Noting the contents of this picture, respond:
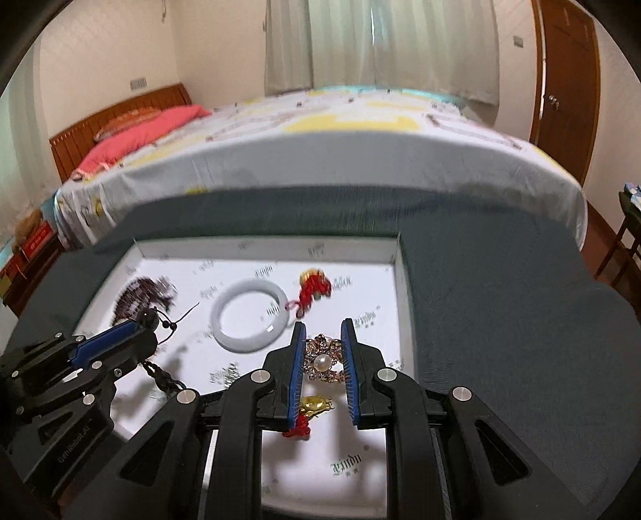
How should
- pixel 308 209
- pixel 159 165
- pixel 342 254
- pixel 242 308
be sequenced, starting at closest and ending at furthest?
pixel 242 308, pixel 342 254, pixel 308 209, pixel 159 165

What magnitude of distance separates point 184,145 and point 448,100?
1.617 metres

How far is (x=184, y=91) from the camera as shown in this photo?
1.499 metres

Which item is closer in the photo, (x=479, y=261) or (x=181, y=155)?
(x=479, y=261)

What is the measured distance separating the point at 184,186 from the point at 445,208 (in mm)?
523

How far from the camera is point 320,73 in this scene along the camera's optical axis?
1283 mm

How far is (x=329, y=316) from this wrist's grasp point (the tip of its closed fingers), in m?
0.063

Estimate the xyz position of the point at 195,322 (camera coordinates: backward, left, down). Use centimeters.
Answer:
(-19.6, 11.5, 4.9)

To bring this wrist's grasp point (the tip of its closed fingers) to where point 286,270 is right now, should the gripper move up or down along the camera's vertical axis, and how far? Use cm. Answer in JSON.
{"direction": "up", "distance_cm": 3.5}

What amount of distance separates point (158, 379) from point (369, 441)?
5.66 inches

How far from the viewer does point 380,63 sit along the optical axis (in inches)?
45.43

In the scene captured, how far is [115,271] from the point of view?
0.226 meters

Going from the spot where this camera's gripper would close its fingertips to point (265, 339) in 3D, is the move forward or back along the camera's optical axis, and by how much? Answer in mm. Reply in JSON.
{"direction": "forward", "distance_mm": 47}

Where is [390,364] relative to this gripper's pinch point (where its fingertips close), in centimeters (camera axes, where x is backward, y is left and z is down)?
(-2.7, -4.5, 3.0)

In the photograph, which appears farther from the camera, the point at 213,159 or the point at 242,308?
the point at 213,159

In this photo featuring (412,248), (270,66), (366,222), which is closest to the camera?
(412,248)

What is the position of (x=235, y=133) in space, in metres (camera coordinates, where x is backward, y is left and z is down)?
(-0.502, 0.212, -0.325)

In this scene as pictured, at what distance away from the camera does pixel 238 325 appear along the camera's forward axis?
7.56 inches

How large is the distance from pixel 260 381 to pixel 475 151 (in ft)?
1.380

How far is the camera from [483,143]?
0.311 metres

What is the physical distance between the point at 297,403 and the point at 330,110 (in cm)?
70.9

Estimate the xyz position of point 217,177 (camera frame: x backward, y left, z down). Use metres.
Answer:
(-0.444, 0.217, -0.186)

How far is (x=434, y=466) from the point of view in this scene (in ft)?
0.135

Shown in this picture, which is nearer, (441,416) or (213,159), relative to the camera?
(441,416)

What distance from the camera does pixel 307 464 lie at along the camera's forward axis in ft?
0.369

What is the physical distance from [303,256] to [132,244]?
0.237 meters

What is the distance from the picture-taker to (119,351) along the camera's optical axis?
0.313 feet
